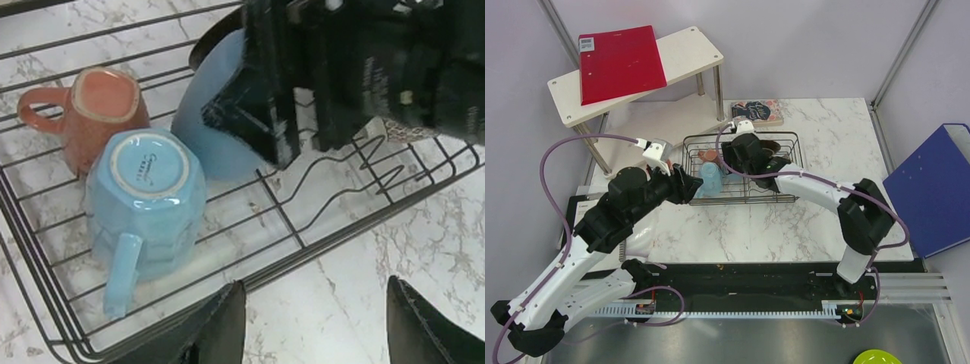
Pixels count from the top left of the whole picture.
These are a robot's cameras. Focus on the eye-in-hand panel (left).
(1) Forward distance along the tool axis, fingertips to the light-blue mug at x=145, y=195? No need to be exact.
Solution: About 0.13 meters, forward only.
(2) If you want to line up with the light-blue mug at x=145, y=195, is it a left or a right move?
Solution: left
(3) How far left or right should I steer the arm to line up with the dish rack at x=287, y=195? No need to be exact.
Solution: Maybe 0.03 meters left.
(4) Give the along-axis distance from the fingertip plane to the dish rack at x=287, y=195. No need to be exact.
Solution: Approx. 0.26 meters.
